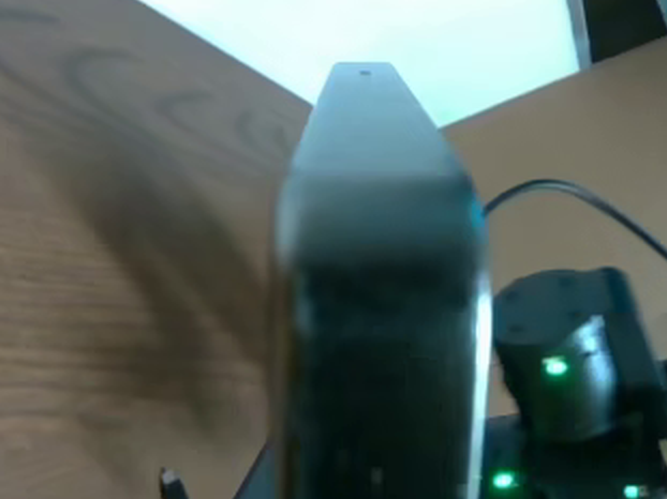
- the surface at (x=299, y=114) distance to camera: 91.6 centimeters.
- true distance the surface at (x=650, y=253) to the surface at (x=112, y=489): 88.8 centimeters.
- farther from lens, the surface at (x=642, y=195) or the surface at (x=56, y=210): The surface at (x=642, y=195).
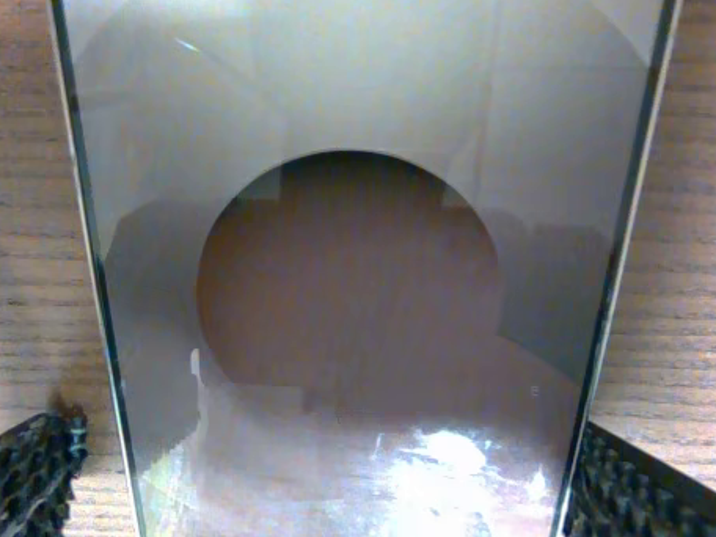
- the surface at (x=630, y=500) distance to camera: 7.5 centimeters.
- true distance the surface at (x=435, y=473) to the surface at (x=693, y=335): 5.1 centimeters.
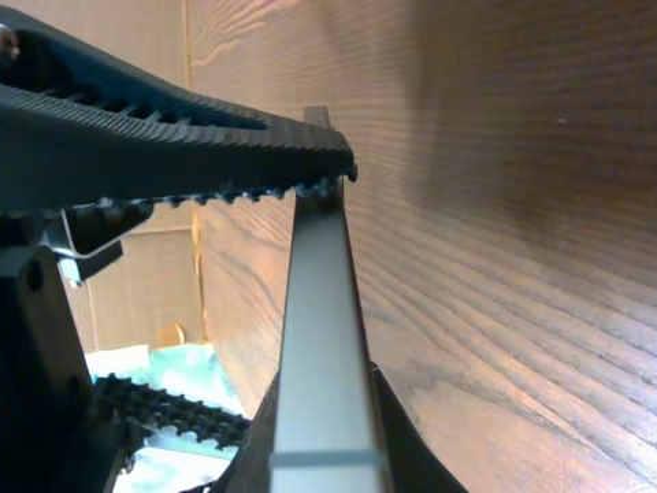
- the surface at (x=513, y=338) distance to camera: 16.0 centimeters.
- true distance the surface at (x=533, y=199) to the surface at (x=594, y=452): 8.0 centimeters.
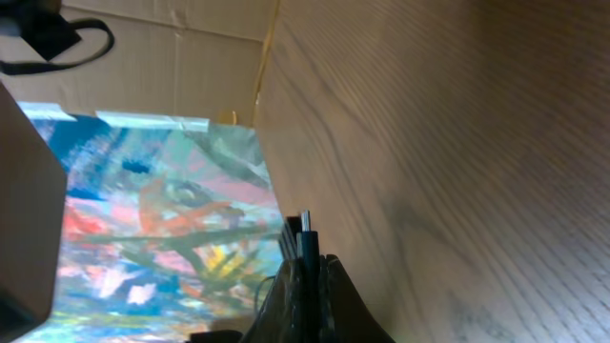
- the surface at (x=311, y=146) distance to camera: 44.0 centimeters.
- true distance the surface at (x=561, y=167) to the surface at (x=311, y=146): 31.0 centimeters.
